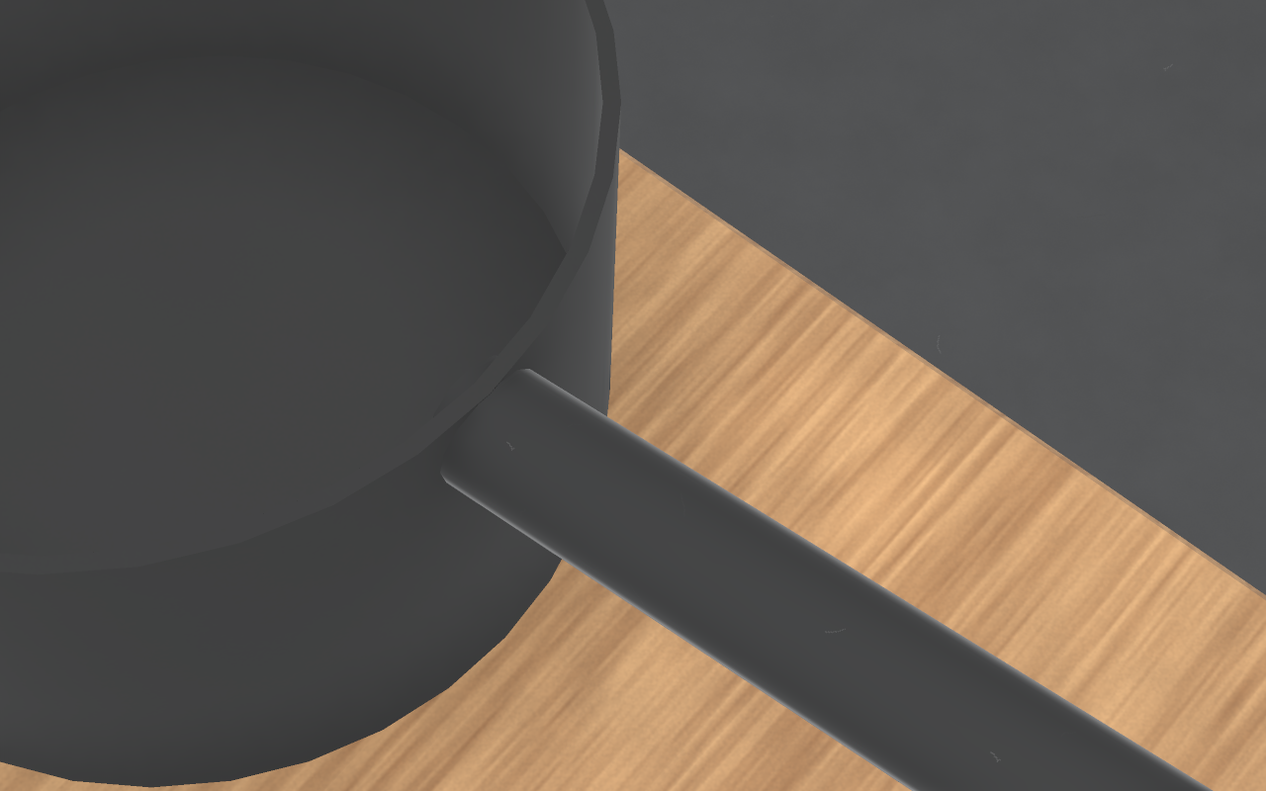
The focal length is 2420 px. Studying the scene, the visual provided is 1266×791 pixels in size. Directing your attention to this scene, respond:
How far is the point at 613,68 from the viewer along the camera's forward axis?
399 millimetres

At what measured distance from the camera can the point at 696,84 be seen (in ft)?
4.571

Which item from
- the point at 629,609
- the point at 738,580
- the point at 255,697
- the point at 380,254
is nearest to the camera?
the point at 738,580

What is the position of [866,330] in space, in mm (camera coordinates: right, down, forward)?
(47, -13, 485)

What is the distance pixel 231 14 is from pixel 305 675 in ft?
0.525

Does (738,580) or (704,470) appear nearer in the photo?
(738,580)

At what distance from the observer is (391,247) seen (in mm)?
490

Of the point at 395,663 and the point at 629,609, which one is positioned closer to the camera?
the point at 395,663

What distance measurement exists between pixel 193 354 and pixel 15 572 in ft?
0.422

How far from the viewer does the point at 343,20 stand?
496 millimetres

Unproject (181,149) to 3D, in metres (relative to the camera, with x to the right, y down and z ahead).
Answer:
(-0.093, -0.051, 0.502)

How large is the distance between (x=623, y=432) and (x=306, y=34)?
0.569 feet

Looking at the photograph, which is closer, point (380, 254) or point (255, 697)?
point (255, 697)

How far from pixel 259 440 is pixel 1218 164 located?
0.994 m

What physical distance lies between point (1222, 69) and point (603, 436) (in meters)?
1.109

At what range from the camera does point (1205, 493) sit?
126.3 cm

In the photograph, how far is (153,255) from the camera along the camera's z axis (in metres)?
0.489

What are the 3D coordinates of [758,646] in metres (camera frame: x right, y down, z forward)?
(0.018, 0.035, 0.341)

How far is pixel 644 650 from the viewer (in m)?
0.451

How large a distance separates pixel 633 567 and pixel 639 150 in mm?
1031

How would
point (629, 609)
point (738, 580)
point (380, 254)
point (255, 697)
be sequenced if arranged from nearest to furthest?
point (738, 580) → point (255, 697) → point (629, 609) → point (380, 254)

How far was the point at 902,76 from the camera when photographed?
1396 millimetres

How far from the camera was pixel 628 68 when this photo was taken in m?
1.399
